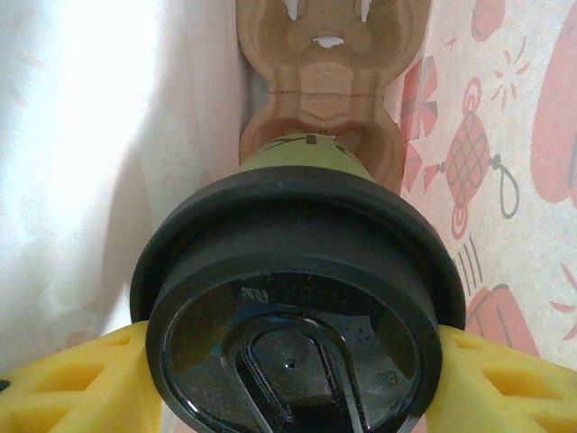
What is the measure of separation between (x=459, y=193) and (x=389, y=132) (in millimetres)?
85

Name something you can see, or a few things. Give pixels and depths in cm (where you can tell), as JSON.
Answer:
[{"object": "glossy black lid", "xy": [297, 262], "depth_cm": 6.6}, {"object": "coffee cup", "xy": [305, 164]}, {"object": "tray", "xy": [320, 99], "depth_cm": 21.5}, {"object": "bag", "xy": [505, 135], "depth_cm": 11.8}]

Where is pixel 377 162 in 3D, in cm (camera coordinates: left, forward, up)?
(-6.0, 23.6, 3.6)

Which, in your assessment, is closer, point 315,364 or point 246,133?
point 315,364

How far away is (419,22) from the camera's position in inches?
7.64

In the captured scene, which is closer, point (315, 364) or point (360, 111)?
point (315, 364)

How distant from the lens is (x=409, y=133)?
21.5cm

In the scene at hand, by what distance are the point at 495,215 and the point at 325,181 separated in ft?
0.261

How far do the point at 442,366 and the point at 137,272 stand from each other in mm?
75

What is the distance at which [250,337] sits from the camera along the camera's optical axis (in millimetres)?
77

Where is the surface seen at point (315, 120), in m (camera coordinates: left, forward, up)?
(-0.017, 0.221, 0.060)

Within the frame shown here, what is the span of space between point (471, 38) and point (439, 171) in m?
0.059

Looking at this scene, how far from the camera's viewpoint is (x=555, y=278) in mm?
94

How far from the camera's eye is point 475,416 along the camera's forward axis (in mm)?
66

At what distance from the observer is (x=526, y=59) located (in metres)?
0.109

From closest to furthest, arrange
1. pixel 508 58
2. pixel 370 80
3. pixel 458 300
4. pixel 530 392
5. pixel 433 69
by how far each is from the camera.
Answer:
pixel 530 392, pixel 458 300, pixel 508 58, pixel 433 69, pixel 370 80

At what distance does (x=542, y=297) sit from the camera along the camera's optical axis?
99 millimetres

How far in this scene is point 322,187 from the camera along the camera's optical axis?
3.03 inches
